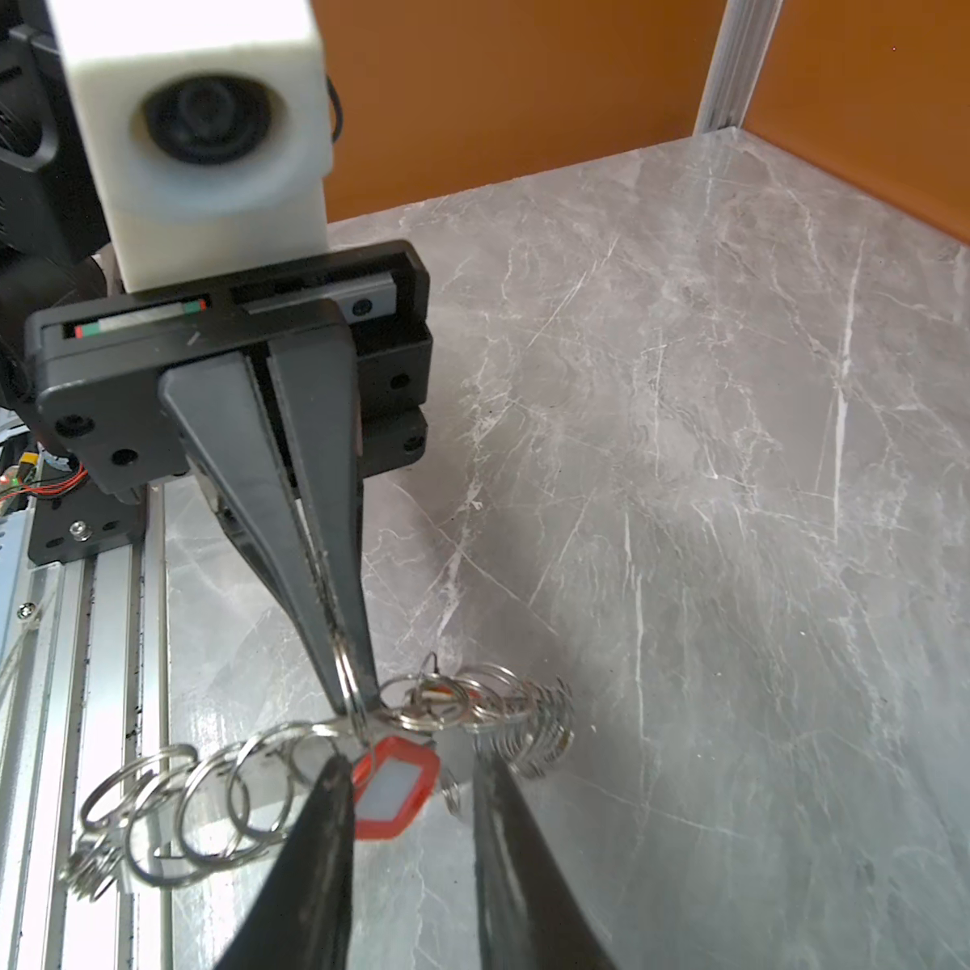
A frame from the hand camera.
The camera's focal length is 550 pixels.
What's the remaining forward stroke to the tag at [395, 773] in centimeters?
It's 1.7 cm.
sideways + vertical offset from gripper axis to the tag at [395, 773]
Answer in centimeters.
Shift 0.2 cm left and 2.3 cm down.
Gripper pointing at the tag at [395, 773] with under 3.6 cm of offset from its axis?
Yes.
